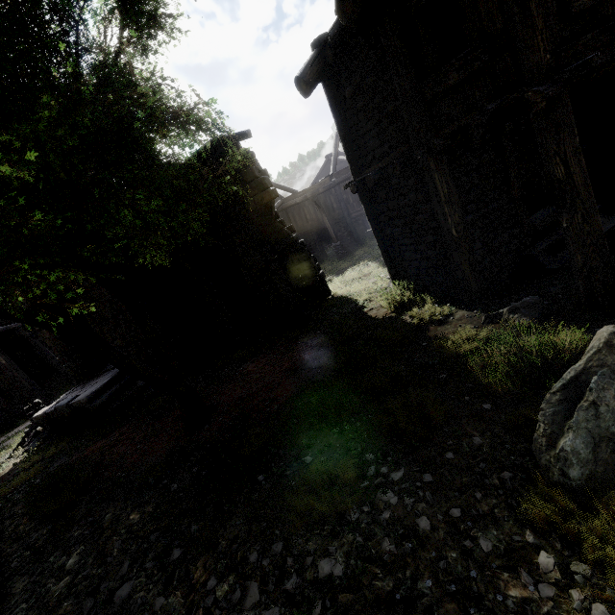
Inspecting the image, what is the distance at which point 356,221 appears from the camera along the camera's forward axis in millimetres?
22812

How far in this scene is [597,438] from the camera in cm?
282

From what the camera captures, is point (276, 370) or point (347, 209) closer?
point (276, 370)

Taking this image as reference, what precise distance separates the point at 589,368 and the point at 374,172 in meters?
6.38

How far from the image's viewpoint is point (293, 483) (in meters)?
4.41

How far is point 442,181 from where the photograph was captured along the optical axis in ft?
20.8

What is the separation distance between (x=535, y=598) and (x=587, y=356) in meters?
2.13

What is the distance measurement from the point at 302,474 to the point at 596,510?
10.7 ft

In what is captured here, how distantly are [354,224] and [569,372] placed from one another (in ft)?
69.2

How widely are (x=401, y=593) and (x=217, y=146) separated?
10.8 meters

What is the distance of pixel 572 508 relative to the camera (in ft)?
8.65

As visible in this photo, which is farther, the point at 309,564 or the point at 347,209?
the point at 347,209

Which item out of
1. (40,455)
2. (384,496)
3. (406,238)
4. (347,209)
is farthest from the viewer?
(347,209)

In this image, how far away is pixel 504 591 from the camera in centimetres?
249

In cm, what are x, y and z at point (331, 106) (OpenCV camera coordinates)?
(63, -534, 816)

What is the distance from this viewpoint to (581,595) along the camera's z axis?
89.9 inches

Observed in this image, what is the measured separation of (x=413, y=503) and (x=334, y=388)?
2.46 m

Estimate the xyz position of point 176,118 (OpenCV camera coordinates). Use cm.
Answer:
(-198, -286, 465)

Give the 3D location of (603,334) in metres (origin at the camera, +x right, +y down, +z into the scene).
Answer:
(2.93, 0.27, 3.04)

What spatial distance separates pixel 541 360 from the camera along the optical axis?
4.14 m

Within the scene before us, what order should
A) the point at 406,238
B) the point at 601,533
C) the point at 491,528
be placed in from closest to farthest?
1. the point at 601,533
2. the point at 491,528
3. the point at 406,238

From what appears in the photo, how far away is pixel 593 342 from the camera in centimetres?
313
